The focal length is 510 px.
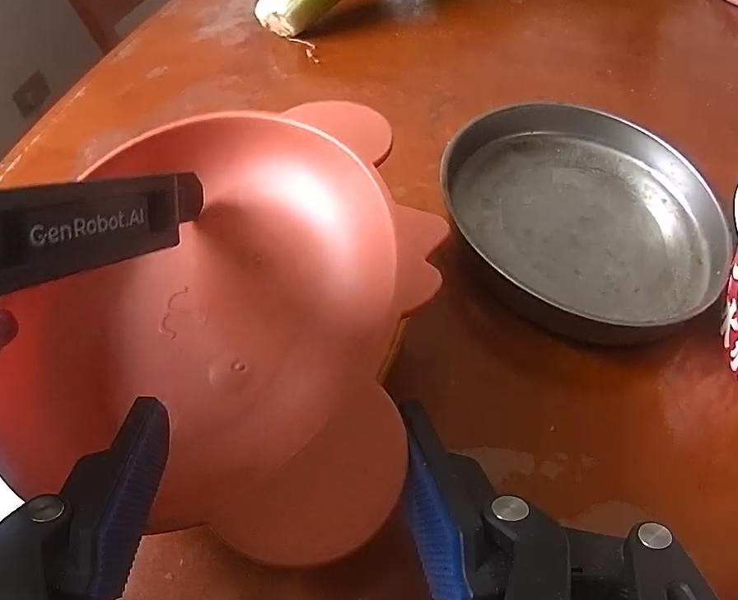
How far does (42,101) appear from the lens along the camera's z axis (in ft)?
3.236

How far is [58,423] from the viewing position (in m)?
0.136

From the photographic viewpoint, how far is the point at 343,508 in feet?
0.320

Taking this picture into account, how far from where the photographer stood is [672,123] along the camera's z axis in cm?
26.7

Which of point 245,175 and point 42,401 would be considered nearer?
point 42,401

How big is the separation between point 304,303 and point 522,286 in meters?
0.074

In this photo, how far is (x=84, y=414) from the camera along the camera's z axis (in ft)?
0.465

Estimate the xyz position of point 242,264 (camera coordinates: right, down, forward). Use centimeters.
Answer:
(-4.2, -1.2, 16.5)

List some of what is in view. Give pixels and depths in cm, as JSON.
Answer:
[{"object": "orange bowl", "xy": [258, 324], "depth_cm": 15.6}, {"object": "shallow steel plate", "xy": [587, 225], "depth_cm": 21.7}]

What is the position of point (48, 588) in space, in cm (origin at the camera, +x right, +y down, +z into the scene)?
(-4.3, 4.3, 5.3)

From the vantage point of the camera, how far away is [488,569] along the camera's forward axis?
0.073 m

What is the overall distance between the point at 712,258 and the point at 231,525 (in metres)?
0.216

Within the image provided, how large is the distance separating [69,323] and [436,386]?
129mm

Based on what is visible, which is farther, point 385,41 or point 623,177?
point 385,41

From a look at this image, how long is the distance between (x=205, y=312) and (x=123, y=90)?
0.269m

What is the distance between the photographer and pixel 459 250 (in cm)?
21.2

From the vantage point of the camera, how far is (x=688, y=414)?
0.161 meters

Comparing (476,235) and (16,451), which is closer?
(16,451)
